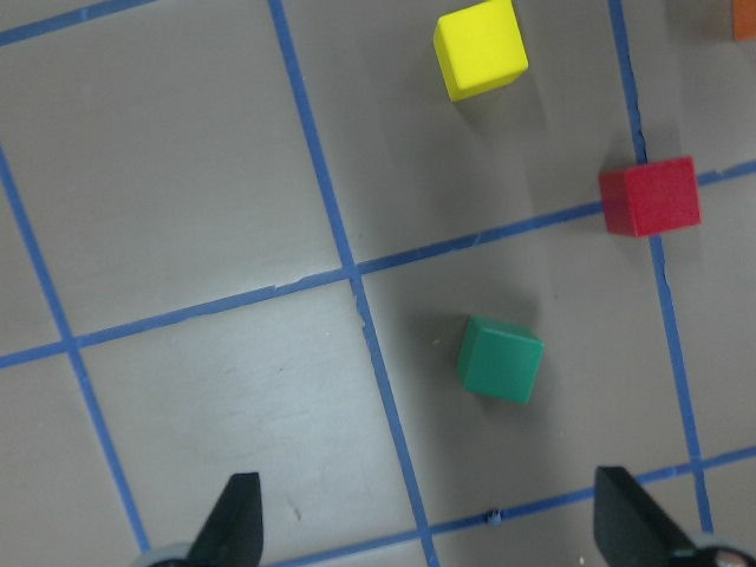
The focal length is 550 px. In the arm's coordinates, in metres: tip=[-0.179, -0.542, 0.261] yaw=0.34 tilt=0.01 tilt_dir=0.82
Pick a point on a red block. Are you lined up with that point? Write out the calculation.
Red block: pixel (650, 200)
Going straight down, the gripper lands at: (396, 317)
Gap right in the picture: about 0.177 m
Gap up in the picture: about 0.089 m
Picture right, in the arm's axes = (cos(yaw), sin(yaw)) = (cos(0.34), sin(0.34)) = (0.943, 0.333)
Picture up, in the arm's axes = (-sin(yaw), cos(yaw)) = (-0.333, 0.943)
Move = gap right * picture right + gap up * picture up = 0.177 * (0.943, 0.333) + 0.089 * (-0.333, 0.943) = (0.137, 0.143) m
Target = tip + move = (-0.179, -0.542) + (0.137, 0.143) = (-0.042, -0.399) m
Length of the move = sqrt(0.137^2 + 0.143^2) = 0.198 m
Lined up (within 0.02 m)? 0.198 >= 0.02, so no
